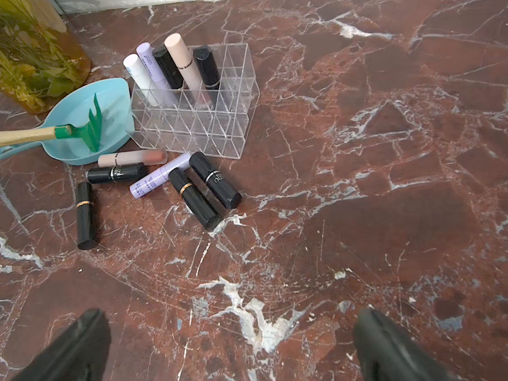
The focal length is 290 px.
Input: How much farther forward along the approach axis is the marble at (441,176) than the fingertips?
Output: 164 mm more.
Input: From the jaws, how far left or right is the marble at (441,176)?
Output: Close to 189 mm right.
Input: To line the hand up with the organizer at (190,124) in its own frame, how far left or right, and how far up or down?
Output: It's 53 mm left and 41 mm down.
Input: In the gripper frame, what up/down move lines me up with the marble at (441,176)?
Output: The gripper should go 44 mm down.
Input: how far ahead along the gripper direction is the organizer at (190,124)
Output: Roughly 278 mm.
